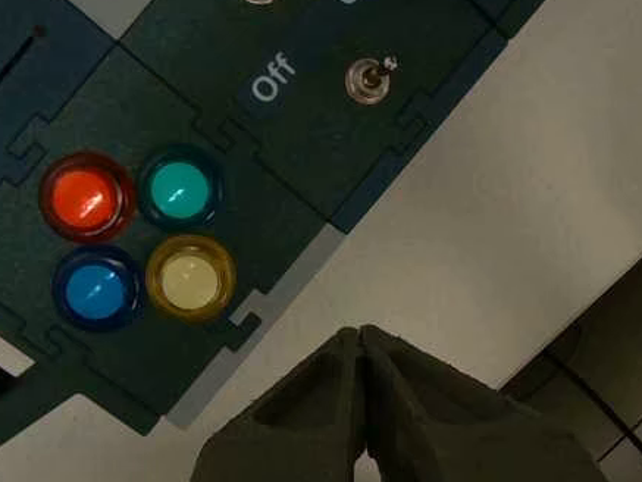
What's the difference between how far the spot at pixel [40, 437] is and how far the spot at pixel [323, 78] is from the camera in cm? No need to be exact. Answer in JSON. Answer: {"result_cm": 8}
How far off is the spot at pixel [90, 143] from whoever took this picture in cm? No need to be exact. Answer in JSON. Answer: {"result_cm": 23}
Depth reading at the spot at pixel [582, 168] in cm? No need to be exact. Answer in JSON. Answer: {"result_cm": 35}
